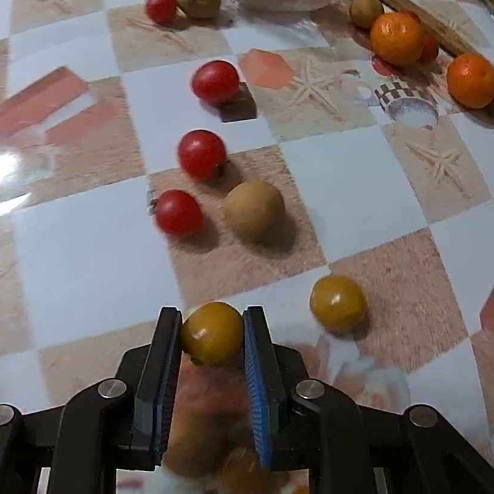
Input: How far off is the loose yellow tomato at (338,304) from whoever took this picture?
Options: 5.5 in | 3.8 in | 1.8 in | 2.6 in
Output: 5.5 in
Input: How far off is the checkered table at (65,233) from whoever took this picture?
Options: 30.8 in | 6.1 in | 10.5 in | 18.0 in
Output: 6.1 in
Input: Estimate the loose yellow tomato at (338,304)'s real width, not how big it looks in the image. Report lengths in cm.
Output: 2.1 cm
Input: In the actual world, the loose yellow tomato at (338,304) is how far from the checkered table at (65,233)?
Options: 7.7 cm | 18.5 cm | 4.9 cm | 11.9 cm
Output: 11.9 cm
